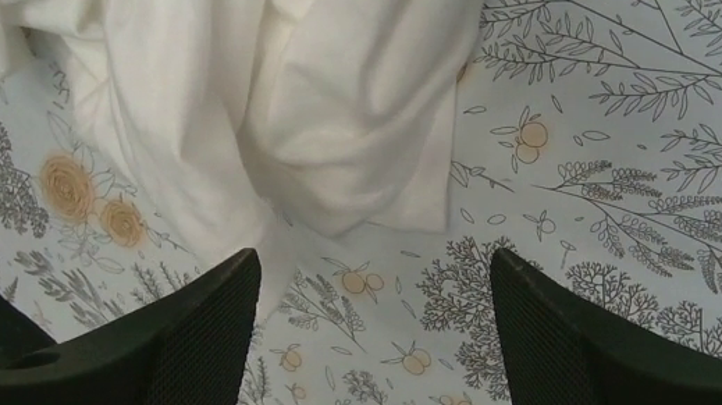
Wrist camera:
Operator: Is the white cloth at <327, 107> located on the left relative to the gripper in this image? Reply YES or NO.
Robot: YES
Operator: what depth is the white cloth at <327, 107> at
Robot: around 19.4 cm
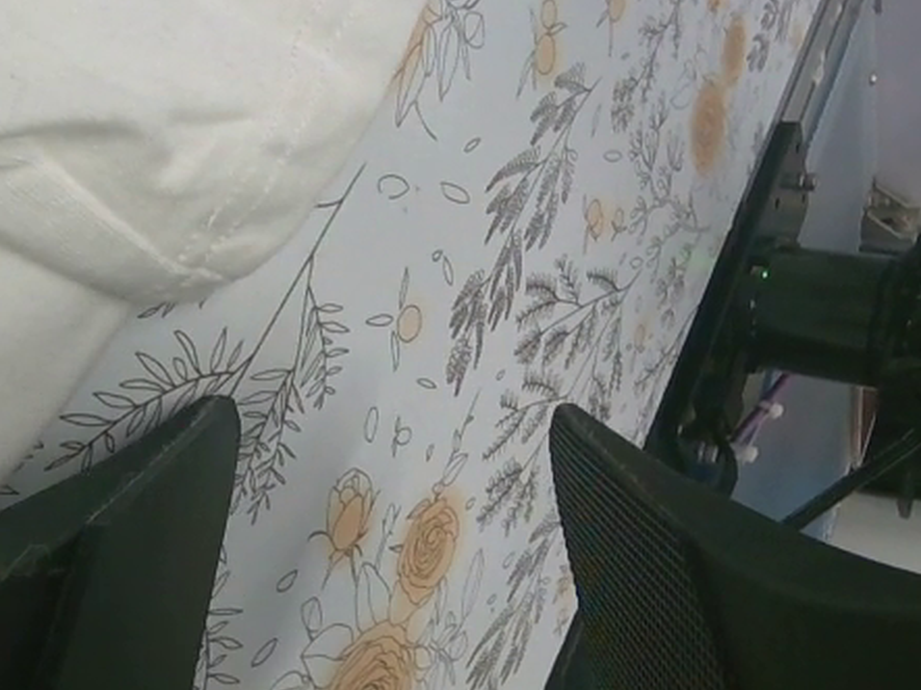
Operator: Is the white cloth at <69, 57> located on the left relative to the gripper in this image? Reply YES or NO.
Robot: YES
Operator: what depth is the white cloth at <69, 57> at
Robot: around 10.2 cm
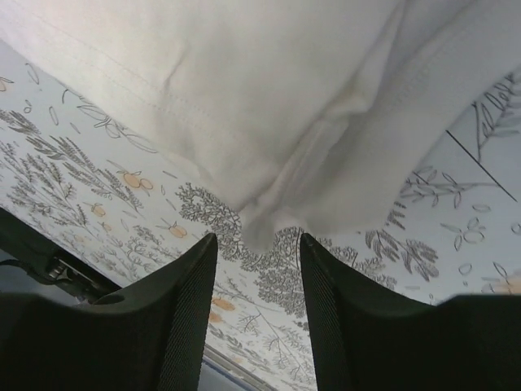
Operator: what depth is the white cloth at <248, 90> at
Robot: around 11.3 cm
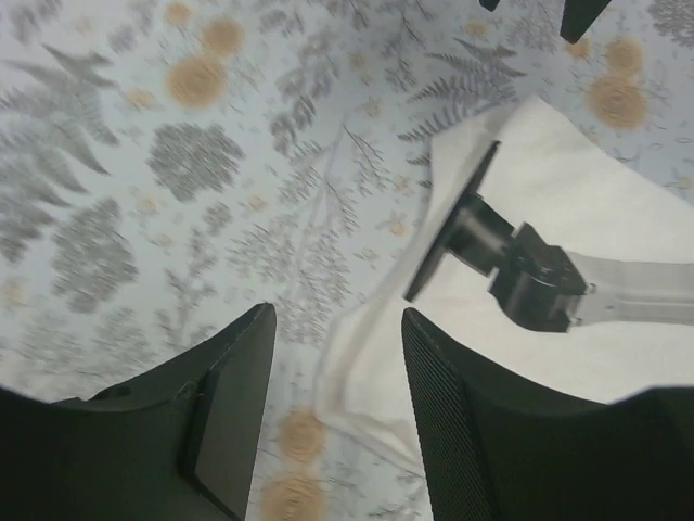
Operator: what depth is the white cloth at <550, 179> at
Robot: around 27.1 cm
